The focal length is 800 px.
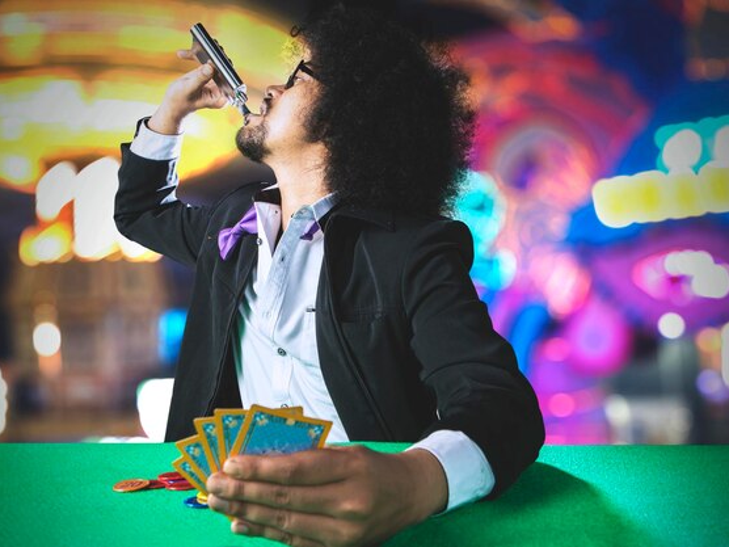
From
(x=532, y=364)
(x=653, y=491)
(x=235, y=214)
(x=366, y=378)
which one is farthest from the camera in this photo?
(x=532, y=364)

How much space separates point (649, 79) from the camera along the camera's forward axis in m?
3.91

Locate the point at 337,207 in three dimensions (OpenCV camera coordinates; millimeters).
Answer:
(-56, -136, 1651)

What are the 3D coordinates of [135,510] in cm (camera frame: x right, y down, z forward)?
(-25, 26, 86)

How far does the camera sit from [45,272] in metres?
4.06

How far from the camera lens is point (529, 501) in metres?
0.90

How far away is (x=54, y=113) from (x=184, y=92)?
2.48 m

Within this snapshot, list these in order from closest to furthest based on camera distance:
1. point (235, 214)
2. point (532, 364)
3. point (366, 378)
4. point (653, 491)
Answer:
point (653, 491)
point (366, 378)
point (235, 214)
point (532, 364)

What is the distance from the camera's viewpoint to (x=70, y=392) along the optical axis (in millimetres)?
4001

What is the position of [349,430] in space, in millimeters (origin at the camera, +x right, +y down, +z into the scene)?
(-28, 297, 1504)

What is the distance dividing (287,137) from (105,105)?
2.65m

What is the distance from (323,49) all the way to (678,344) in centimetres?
265

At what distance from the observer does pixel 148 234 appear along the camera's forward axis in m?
1.99

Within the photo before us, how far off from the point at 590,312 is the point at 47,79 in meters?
2.98

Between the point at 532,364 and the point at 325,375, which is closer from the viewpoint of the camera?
the point at 325,375

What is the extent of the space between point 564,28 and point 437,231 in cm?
284

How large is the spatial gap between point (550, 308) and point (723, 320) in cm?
81

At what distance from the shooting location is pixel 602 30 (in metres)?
3.90

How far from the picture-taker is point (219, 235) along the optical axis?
1.76 meters

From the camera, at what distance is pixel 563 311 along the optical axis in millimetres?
3852

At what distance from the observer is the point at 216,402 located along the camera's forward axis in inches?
65.0

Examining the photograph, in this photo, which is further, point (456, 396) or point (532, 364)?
point (532, 364)

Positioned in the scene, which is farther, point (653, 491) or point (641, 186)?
point (641, 186)
